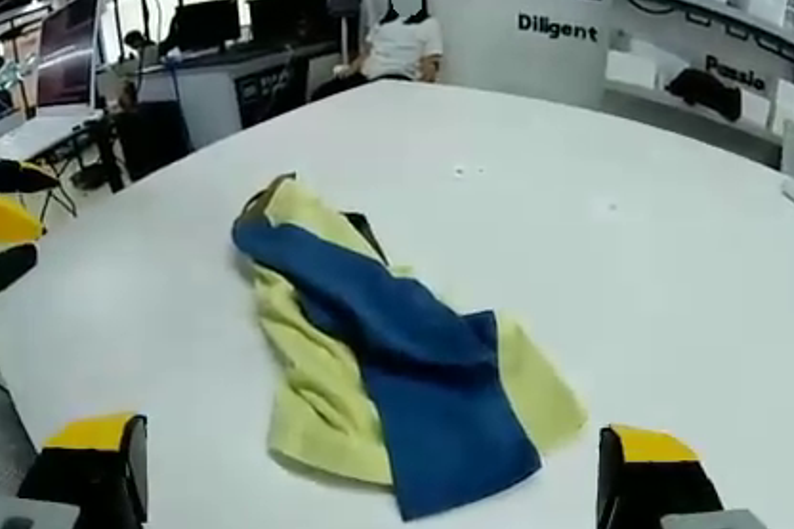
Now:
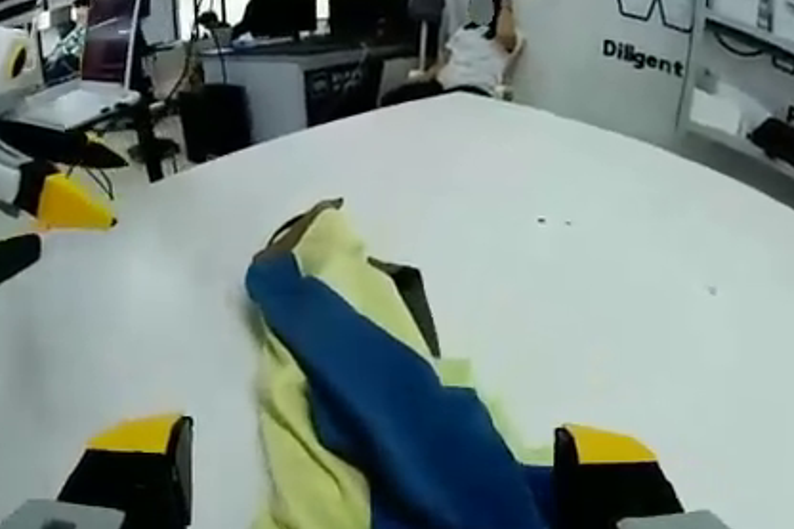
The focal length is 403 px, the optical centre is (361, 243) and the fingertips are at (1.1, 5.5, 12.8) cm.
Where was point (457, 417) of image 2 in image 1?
[408, 293]
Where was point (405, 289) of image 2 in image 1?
[357, 225]
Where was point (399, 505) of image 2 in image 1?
[381, 351]
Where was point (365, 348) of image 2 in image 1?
[334, 260]
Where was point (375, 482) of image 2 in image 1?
[358, 346]
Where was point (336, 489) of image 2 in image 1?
[331, 357]
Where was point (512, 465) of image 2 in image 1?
[454, 316]
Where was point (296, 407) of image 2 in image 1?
[291, 308]
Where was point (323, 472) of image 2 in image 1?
[319, 347]
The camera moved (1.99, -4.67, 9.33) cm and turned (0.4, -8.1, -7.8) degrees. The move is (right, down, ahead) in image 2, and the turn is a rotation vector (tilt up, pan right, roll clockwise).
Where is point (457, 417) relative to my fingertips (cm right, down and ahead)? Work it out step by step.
In image 1: (408, 293)
Lens distortion: too large to triangulate
Depth by eye ≈ 19.8 cm
Right of the camera ≈ 5.1 cm
Down from the camera ≈ 9.3 cm
From the fingertips = (right, down, depth) - fingertips = (5.1, 9.3, 19.8) - (1.1, 5.5, 12.8) = (4.0, 3.8, 7.0) cm
Between the fingers? no
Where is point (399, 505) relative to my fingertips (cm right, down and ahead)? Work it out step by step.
In image 1: (381, 351)
Lens distortion: too large to triangulate
Depth by eye ≈ 16.5 cm
Right of the camera ≈ 1.9 cm
Down from the camera ≈ 12.7 cm
From the fingertips = (right, down, depth) - fingertips = (1.9, 12.7, 16.5) - (1.1, 5.5, 12.8) = (0.8, 7.2, 3.7) cm
Between the fingers? no
